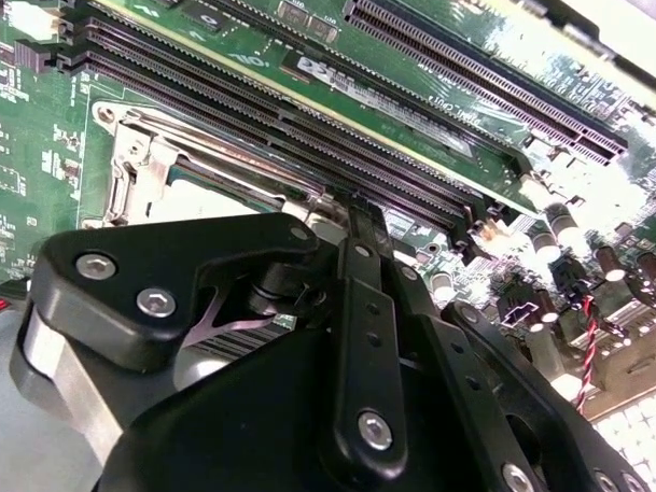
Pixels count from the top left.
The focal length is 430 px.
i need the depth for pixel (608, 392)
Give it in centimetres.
around 16.5 centimetres
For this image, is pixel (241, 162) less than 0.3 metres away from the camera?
yes
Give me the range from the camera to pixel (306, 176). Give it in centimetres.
around 15.1 centimetres
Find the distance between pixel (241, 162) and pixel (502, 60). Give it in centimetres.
around 8.8 centimetres
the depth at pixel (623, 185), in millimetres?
around 140 millimetres
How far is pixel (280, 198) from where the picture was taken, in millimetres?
around 156 millimetres
